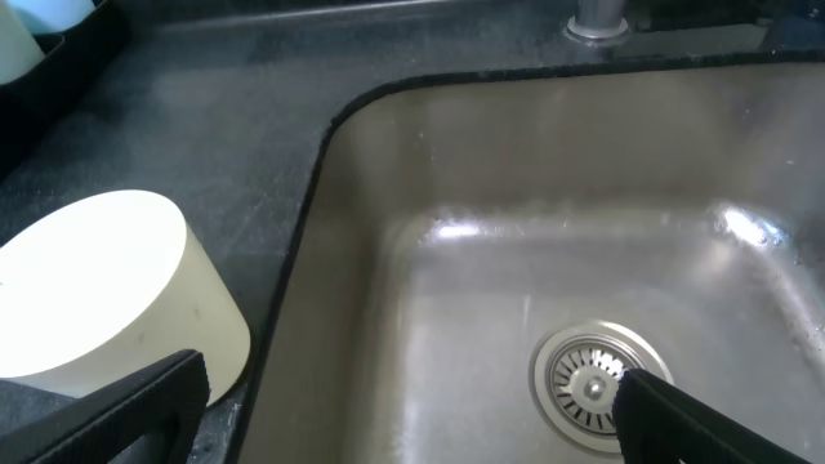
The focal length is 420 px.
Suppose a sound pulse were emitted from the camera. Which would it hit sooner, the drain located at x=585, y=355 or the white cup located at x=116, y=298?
the white cup
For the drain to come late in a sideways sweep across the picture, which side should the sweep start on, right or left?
left
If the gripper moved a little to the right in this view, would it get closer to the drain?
yes
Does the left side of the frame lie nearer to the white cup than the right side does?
yes
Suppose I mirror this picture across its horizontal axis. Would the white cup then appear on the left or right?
left
